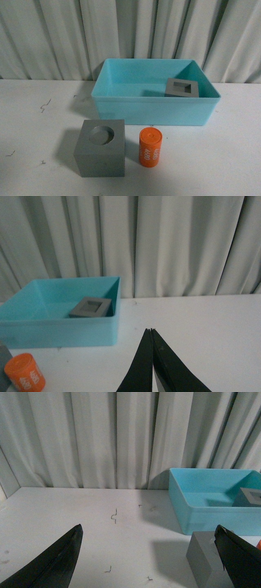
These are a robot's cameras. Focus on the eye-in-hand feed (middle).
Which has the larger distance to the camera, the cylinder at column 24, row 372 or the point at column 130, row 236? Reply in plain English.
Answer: The point at column 130, row 236 lies farther out.
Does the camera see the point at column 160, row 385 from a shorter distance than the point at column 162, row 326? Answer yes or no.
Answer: Yes
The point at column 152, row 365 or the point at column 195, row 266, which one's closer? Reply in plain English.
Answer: The point at column 152, row 365, it seems.
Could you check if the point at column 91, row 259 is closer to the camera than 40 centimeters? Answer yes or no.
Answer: No
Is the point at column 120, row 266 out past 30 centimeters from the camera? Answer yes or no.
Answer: Yes
